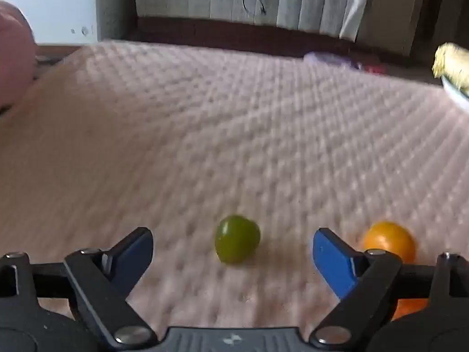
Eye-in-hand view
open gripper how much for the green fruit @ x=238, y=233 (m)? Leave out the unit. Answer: 0.023
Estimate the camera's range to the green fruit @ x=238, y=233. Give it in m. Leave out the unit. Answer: 0.177
